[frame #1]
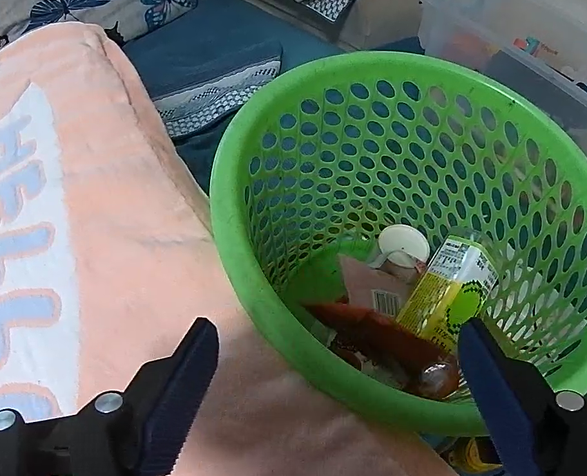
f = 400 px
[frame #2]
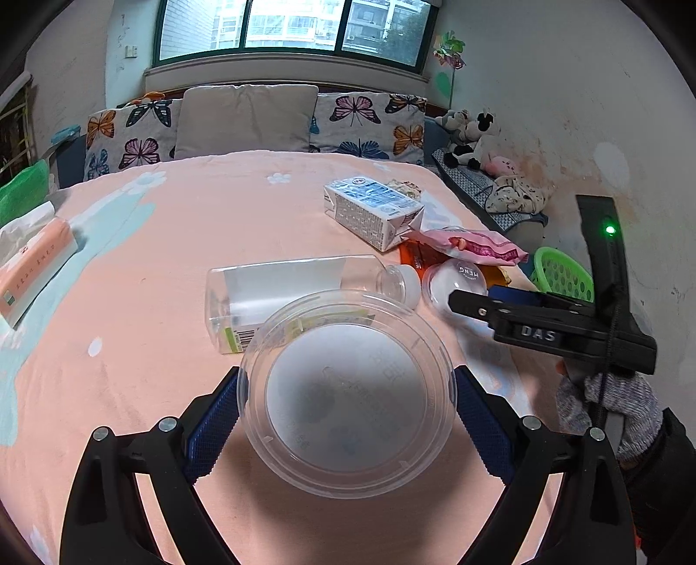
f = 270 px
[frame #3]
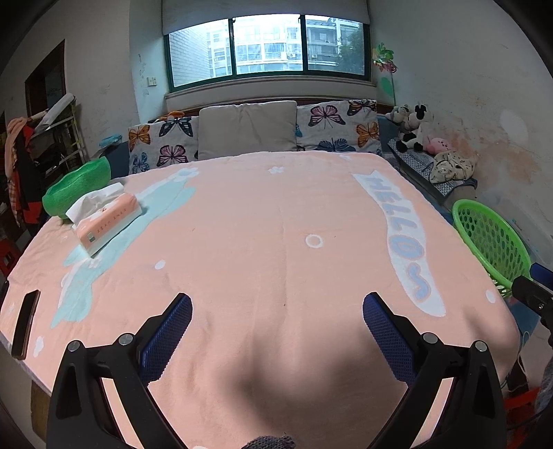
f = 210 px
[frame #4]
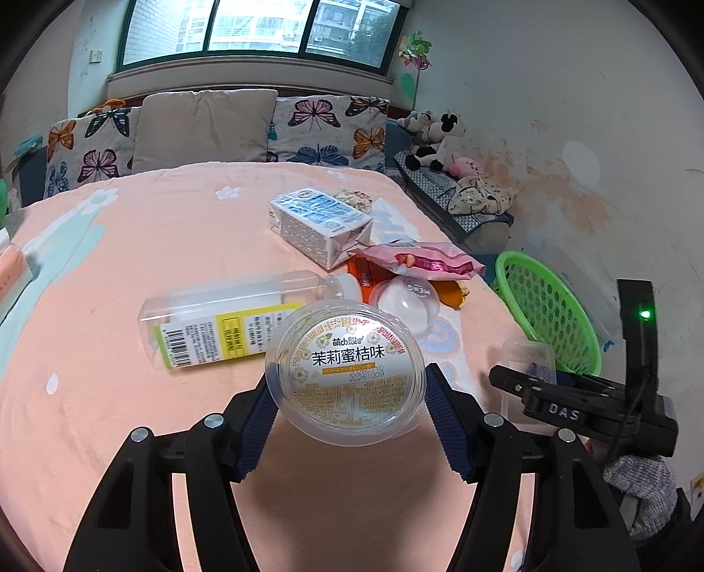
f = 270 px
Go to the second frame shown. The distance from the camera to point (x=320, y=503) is 12 cm.
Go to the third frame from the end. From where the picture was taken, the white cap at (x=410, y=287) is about 21 cm away.
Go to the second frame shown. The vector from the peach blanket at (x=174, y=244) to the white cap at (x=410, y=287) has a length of 25 cm.
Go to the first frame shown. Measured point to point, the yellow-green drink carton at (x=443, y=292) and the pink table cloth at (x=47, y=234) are 28 cm apart.
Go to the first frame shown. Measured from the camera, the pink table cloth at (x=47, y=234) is 20 cm away.
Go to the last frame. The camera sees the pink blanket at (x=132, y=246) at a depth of 24 cm.
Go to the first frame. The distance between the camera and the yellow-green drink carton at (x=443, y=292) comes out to 30 cm.
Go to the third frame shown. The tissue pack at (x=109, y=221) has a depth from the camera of 32 cm.
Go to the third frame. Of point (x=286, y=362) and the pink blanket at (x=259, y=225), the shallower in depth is point (x=286, y=362).
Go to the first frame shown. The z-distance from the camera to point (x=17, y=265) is 19 cm.
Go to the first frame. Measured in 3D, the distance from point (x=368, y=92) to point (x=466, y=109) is 9 cm.
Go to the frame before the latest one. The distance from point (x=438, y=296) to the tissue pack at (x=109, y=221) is 56 cm.
